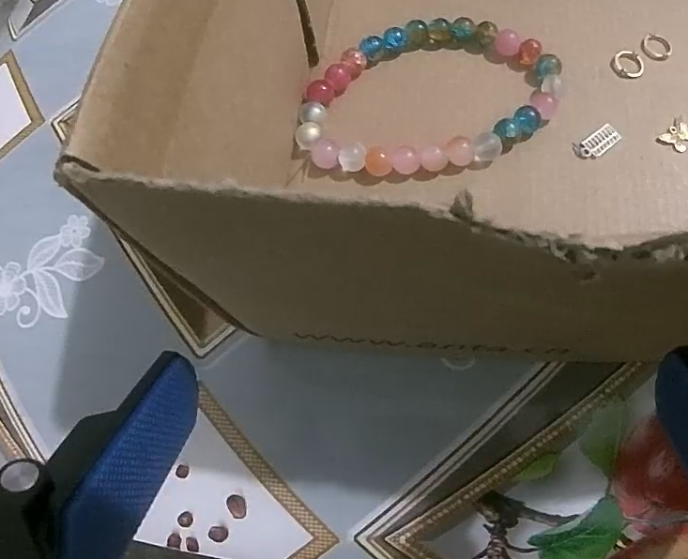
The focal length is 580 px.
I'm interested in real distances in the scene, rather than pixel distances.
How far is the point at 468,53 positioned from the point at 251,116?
10.1 cm

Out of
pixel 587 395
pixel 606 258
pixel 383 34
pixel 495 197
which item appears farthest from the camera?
pixel 383 34

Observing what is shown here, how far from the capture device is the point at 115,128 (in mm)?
88

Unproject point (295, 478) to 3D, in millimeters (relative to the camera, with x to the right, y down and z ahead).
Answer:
(-17, 63, 173)

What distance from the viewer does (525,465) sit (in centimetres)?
16.4

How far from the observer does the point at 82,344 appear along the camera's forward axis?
19.6 cm

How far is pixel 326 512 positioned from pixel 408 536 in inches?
1.03

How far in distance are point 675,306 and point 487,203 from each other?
10.1cm

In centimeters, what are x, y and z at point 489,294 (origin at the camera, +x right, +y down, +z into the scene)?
(2.6, 0.3, 10.0)

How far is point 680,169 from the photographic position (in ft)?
0.598

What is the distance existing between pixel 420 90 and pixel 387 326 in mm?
108

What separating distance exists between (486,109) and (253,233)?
14.2 centimetres

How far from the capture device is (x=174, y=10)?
10.1 centimetres

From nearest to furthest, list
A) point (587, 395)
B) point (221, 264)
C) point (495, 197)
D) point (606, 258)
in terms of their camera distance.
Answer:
point (606, 258)
point (221, 264)
point (587, 395)
point (495, 197)

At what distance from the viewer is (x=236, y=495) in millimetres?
175

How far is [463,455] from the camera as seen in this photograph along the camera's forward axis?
16.8cm

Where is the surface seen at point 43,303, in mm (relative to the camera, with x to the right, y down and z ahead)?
(-118, 13, 204)

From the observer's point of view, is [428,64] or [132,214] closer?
[132,214]

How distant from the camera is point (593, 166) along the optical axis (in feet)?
0.618

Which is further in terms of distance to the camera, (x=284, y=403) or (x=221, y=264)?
(x=284, y=403)

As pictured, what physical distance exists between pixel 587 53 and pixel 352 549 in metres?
0.202

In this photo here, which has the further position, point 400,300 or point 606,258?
point 400,300

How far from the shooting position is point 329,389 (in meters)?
0.180
